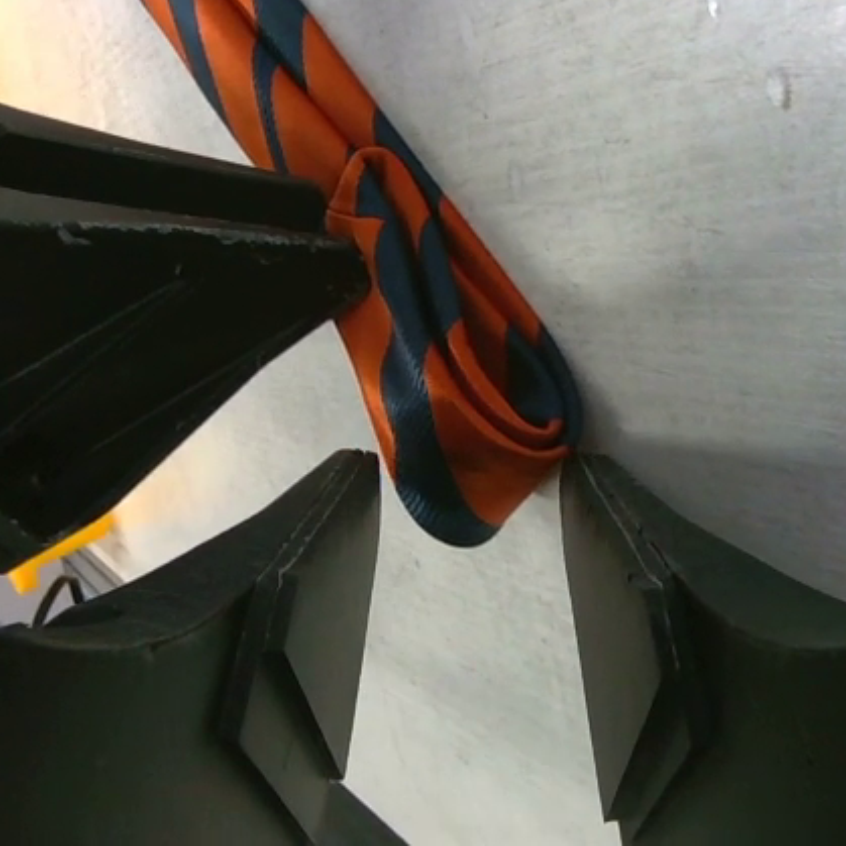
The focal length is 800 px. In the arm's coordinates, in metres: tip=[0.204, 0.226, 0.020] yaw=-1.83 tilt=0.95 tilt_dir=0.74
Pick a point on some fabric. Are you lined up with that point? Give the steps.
Fabric: pixel (465, 380)
Where the gripper would land if lowered straight down: (456, 458)
Error right in the image ≈ 0.003 m
Error up in the image ≈ 0.016 m
Image right, in the arm's axes = (cos(yaw), sin(yaw)) = (cos(-1.83), sin(-1.83)) = (-0.256, -0.967)
Image up, in the arm's axes = (-sin(yaw), cos(yaw)) = (0.967, -0.256)
Move = error right × image right + error up × image up = 0.003 × (-0.256, -0.967) + 0.016 × (0.967, -0.256) = (0.015, -0.007) m
Target = tip + move = (0.204, 0.226) + (0.015, -0.007) = (0.219, 0.219) m
Distance to move = √(0.015² + (-0.007)²) = 0.017 m
Lined up (within 0.02 m)? 0.017 < 0.02, so yes
